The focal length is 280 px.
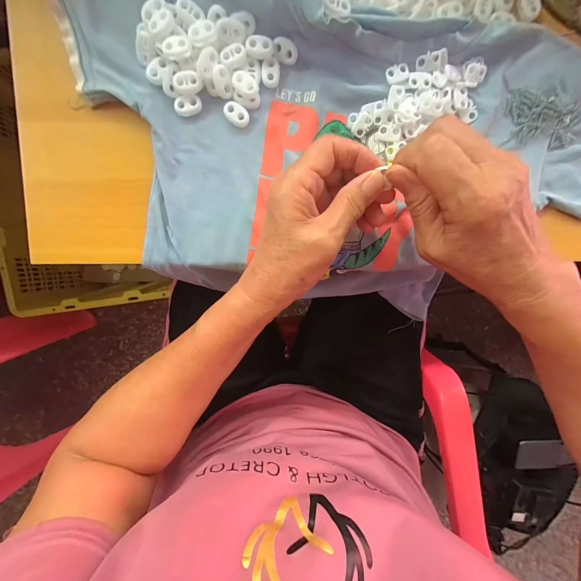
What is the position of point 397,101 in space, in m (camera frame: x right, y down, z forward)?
(0.088, -0.155, 0.227)

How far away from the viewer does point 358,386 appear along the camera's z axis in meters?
0.39

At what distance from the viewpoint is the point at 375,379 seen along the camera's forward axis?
385 millimetres

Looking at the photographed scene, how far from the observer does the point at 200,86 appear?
0.739ft

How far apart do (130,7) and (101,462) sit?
36.9 centimetres

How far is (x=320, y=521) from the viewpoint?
0.607ft

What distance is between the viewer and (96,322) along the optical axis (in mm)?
759

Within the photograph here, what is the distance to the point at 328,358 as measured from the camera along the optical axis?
40.6 centimetres

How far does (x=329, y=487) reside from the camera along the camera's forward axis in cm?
21.8

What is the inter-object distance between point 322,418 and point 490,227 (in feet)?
0.84

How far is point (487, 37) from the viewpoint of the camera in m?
0.22

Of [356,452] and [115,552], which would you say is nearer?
[115,552]

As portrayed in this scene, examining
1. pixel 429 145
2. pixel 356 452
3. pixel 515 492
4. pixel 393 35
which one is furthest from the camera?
pixel 515 492

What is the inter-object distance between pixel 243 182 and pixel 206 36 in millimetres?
108

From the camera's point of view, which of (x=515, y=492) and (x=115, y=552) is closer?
(x=115, y=552)

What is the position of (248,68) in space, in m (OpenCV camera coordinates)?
(-0.034, -0.183, 0.228)

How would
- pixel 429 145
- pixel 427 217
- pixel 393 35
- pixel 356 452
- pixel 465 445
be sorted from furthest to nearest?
pixel 465 445
pixel 356 452
pixel 393 35
pixel 427 217
pixel 429 145

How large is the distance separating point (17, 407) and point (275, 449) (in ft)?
3.22

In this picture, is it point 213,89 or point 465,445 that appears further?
point 465,445

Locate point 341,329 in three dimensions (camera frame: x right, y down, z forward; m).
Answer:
(0.075, 0.057, 0.408)

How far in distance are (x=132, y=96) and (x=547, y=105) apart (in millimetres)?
346

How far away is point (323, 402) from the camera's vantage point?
348 mm

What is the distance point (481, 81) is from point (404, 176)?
148mm
